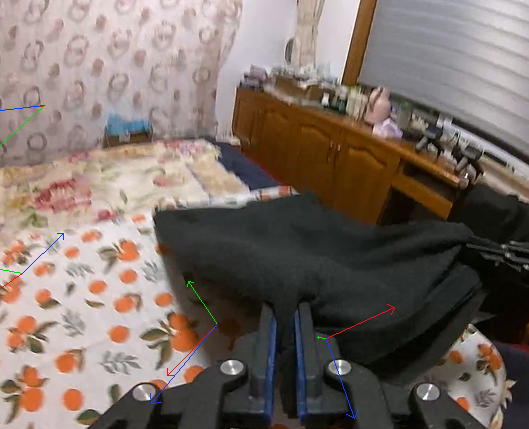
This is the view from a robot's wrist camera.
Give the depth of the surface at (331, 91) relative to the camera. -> 1.78 m
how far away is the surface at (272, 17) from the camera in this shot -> 1.97 m
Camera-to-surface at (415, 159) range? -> 1.15 m
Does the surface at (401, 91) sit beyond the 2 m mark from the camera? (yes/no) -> no
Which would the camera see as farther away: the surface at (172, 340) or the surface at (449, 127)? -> the surface at (449, 127)
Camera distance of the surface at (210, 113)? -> 2.15 m
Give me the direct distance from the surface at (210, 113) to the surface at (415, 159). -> 1.59 m
